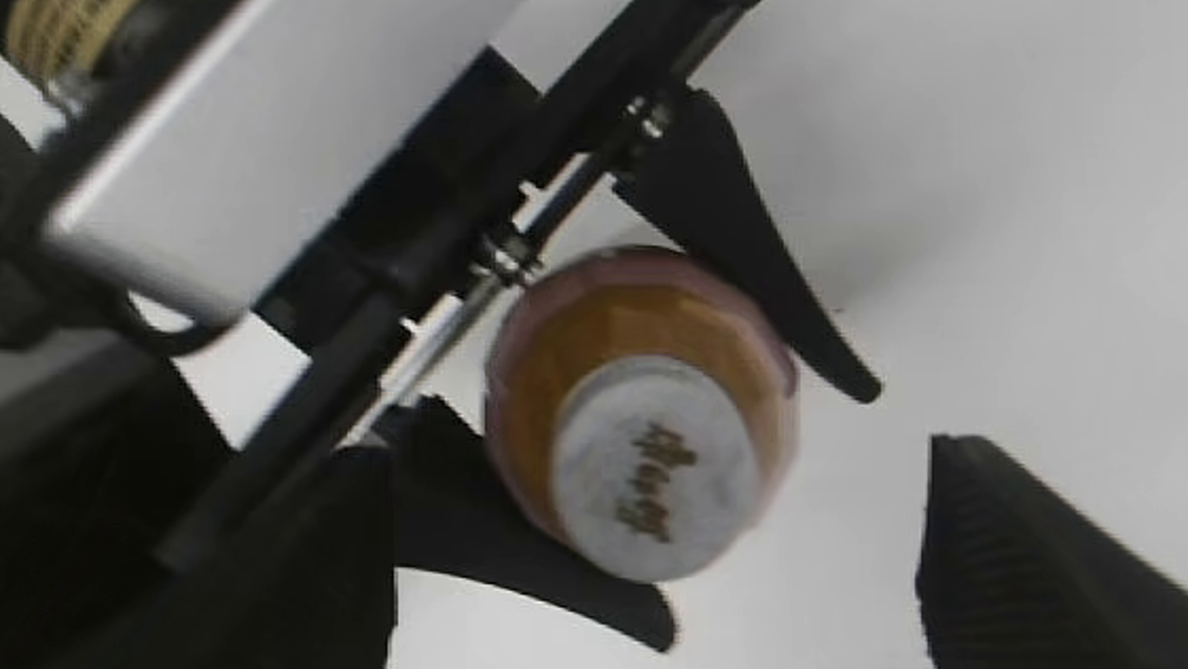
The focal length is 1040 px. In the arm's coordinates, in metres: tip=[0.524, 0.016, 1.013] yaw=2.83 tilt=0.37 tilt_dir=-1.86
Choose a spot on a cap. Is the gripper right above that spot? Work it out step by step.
Cap: at (649, 468)
Where the gripper would land: (662, 477)
Error right in the image ≈ -0.003 m
Error up in the image ≈ 0.001 m
Image right, in the arm's axes = (cos(yaw), sin(yaw)) = (cos(2.83), sin(2.83)) = (-0.952, 0.307)
Image up, in the arm's axes = (-sin(yaw), cos(yaw)) = (-0.307, -0.952)
Move = error right × image right + error up × image up = -0.003 × (-0.952, 0.307) + 0.001 × (-0.307, -0.952) = (0.003, -0.002) m
New position = tip + move = (0.524, 0.016) + (0.003, -0.002) = (0.527, 0.014) m
Length of the move = √(0.003² + (-0.002)²) = 0.004 m
Lined up (within 0.02 m)? 0.004 < 0.02, so yes
